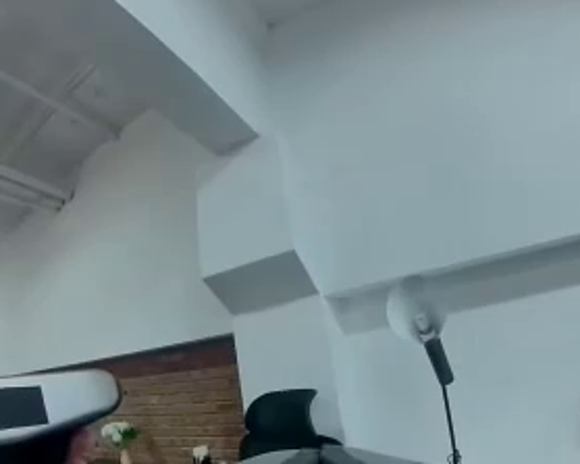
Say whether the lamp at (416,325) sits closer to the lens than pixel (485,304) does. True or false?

True.

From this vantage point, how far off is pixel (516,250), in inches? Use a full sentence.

From the lens, pixel (516,250) is about 34 inches away.

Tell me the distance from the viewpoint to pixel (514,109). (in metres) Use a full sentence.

Pixel (514,109) is at a depth of 1.00 metres.

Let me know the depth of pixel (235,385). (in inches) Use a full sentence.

The range from the camera to pixel (235,385) is 54 inches.

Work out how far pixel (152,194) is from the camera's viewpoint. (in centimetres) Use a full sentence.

Pixel (152,194) lies at roughly 190 centimetres from the camera.

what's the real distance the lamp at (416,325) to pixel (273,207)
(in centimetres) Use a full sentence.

The distance of the lamp at (416,325) from pixel (273,207) is about 65 centimetres.

